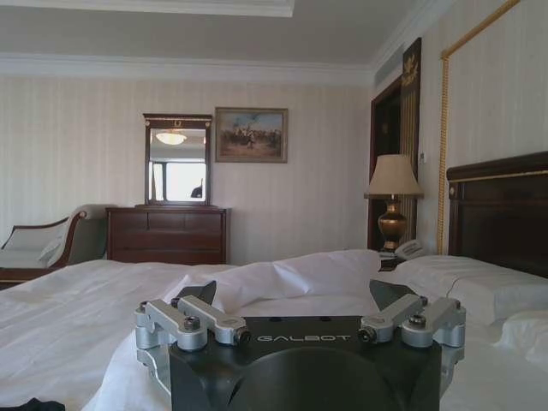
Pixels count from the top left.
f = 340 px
How much distance lies between pixel (222, 203) and pixel (498, 188), point to point in feet? Format: JSON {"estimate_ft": 8.8}
How much distance lies between pixel (163, 33) and pixel (85, 194), point to point in feet? Format: JSON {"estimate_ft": 6.2}
How much distance lies between pixel (423, 143) and pixel (387, 242), point to point in feet? Format: JSON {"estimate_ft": 2.6}
Of pixel (387, 242) and pixel (163, 33), which has the smaller depth? Format: JSON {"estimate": "pixel (387, 242)"}
Which is nearest the camera out of pixel (498, 188) and pixel (423, 143)? Format: JSON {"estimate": "pixel (498, 188)"}
